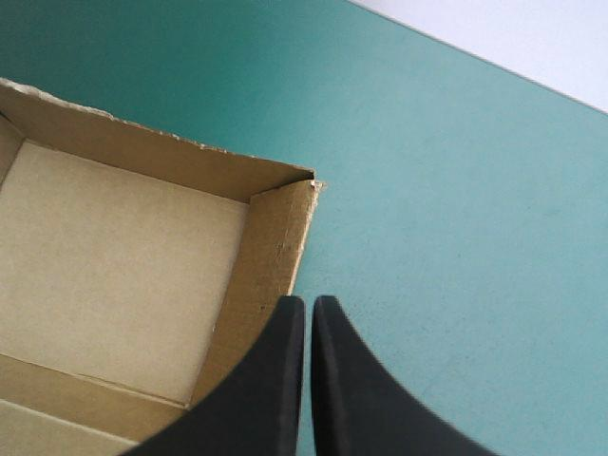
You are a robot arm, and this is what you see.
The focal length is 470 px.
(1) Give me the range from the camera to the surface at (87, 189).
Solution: 42.7 cm
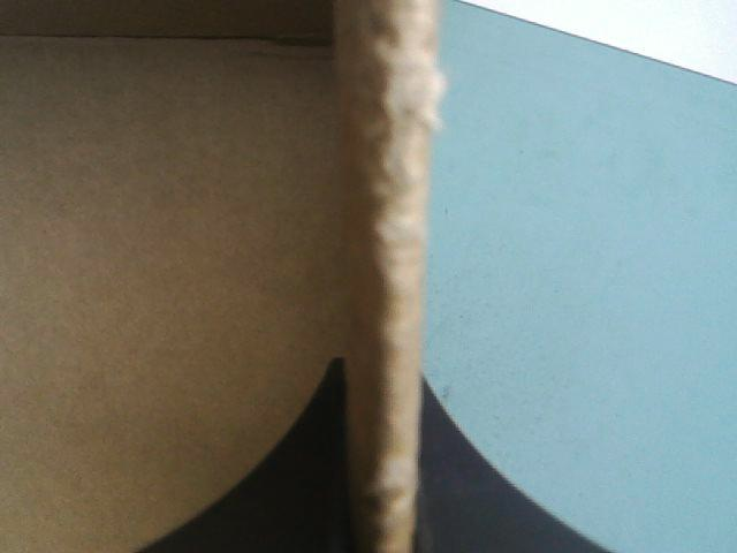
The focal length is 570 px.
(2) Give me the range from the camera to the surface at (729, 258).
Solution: 46.4 cm
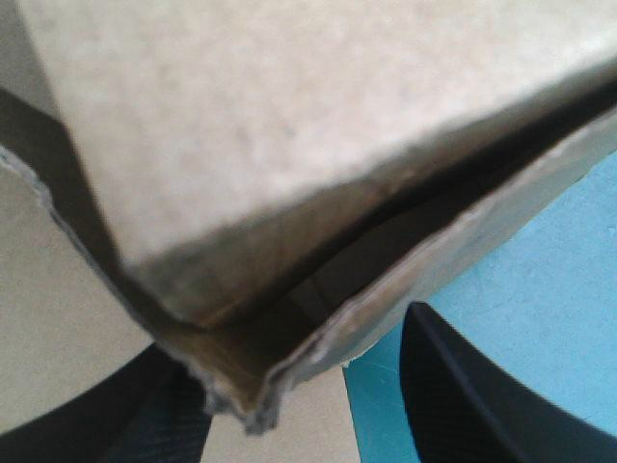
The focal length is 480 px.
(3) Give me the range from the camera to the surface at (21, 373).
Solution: 25.8 cm
